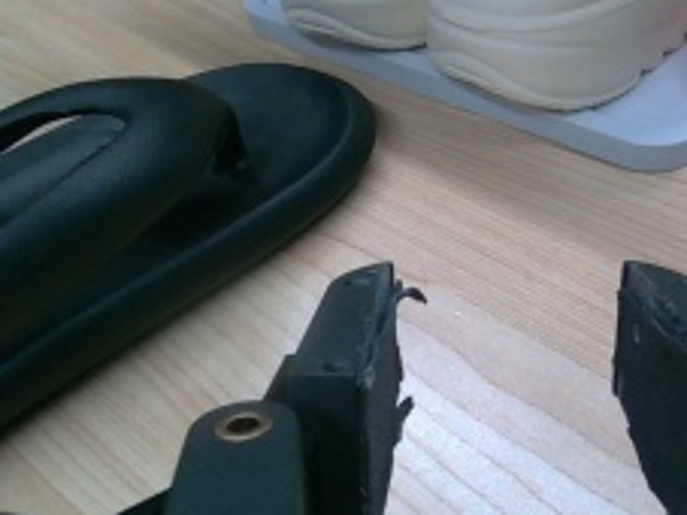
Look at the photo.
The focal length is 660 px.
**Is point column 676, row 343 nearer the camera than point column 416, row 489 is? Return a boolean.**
true

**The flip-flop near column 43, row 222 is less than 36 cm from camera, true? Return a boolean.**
true

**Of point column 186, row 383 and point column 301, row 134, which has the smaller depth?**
point column 186, row 383

